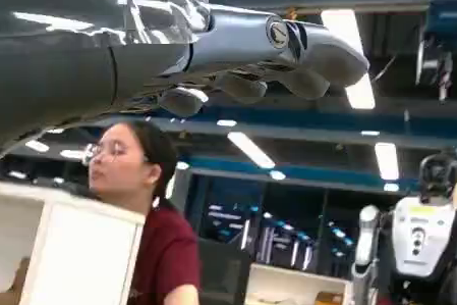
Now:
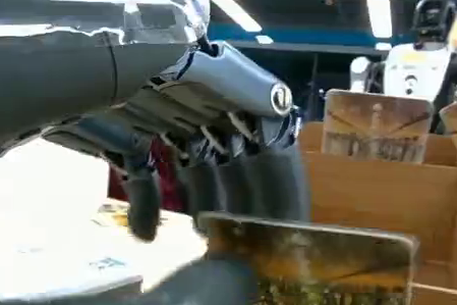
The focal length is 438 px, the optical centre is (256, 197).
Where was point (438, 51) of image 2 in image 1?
[443, 207]
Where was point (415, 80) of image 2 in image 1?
[423, 232]
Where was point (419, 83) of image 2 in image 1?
[427, 235]
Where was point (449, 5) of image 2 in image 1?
[452, 165]
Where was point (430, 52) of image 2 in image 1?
[435, 207]
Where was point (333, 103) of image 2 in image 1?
out of view
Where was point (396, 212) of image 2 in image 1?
out of view
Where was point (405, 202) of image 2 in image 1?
out of view
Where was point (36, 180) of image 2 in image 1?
out of view
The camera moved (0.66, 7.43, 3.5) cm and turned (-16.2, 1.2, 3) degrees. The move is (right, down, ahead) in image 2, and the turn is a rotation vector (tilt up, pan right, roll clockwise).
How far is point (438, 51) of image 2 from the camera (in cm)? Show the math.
Match in image 1: (443, 207)
Lens distortion: small
Corrected for the turn = (443, 207) rotated by (16.2, -1.2, -3) degrees = (436, 71)
Shift in y = 71 - 51 = 20 px
Pixels from centre = 71 - 197 = -126 px
Depth = (focal length * move down - pixels from centre * move ahead) / shift = (438 * 7.43 - (-126) * 3.5) / 20 = (3254.34 - (-441)) / 20 = 3695.34 / 20 = 184.8 cm
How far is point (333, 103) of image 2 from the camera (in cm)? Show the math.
Match in image 1: out of view, so can't triangulate
Estimated depth ≈ 23.0 cm
